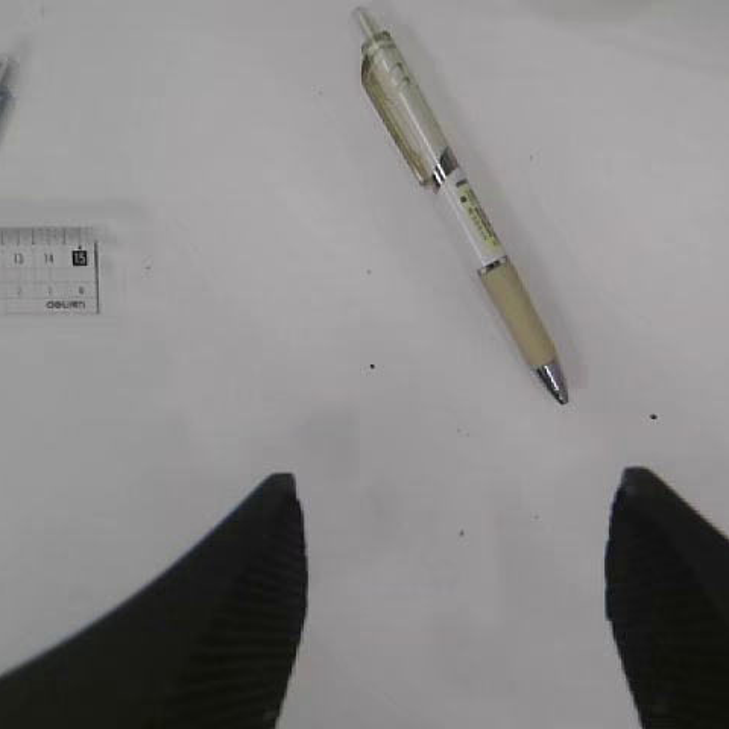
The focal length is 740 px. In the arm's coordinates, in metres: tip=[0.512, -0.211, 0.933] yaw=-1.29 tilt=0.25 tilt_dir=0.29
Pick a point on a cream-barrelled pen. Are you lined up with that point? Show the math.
Cream-barrelled pen: at (394, 91)
Spot straight below the gripper: (446, 337)
Offset right in the image ≈ -0.017 m
Offset up in the image ≈ 0.083 m
Image right, in the arm's axes = (cos(yaw), sin(yaw)) = (cos(-1.29), sin(-1.29)) = (0.277, -0.961)
Image up, in the arm's axes = (-sin(yaw), cos(yaw)) = (0.961, 0.277)
Move = offset right × image right + offset up × image up = -0.017 × (0.277, -0.961) + 0.083 × (0.961, 0.277) = (0.075, 0.039) m
Goal = tip + move = (0.512, -0.211) + (0.075, 0.039) = (0.587, -0.172) m
Distance to move = √(0.075² + 0.039²) = 0.085 m
Lined up (within 0.02 m)? 0.085 ≥ 0.02, so no
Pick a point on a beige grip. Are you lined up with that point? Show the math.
Beige grip: at (503, 281)
Spot straight below the gripper: (446, 337)
Offset right in the image ≈ 0.020 m
Offset up in the image ≈ 0.021 m
Image right, in the arm's axes = (cos(yaw), sin(yaw)) = (cos(-1.29), sin(-1.29)) = (0.277, -0.961)
Image up, in the arm's axes = (-sin(yaw), cos(yaw)) = (0.961, 0.277)
Move = offset right × image right + offset up × image up = 0.020 × (0.277, -0.961) + 0.021 × (0.961, 0.277) = (0.026, -0.013) m
Goal = tip + move = (0.512, -0.211) + (0.026, -0.013) = (0.538, -0.224) m
Distance to move = √(0.026² + (-0.013)²) = 0.029 m
Lined up (within 0.02 m)? 0.029 ≥ 0.02, so no
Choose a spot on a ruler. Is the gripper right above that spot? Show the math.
Ruler: at (26, 269)
Spot straight below the gripper: (446, 337)
Offset right in the image ≈ -0.143 m
Offset up in the image ≈ 0.025 m
Image right, in the arm's axes = (cos(yaw), sin(yaw)) = (cos(-1.29), sin(-1.29)) = (0.277, -0.961)
Image up, in the arm's axes = (-sin(yaw), cos(yaw)) = (0.961, 0.277)
Move = offset right × image right + offset up × image up = -0.143 × (0.277, -0.961) + 0.025 × (0.961, 0.277) = (-0.016, 0.144) m
Goal = tip + move = (0.512, -0.211) + (-0.016, 0.144) = (0.496, -0.067) m
Distance to move = √((-0.016)² + 0.144²) = 0.145 m
Lined up (within 0.02 m)? 0.145 ≥ 0.02, so no
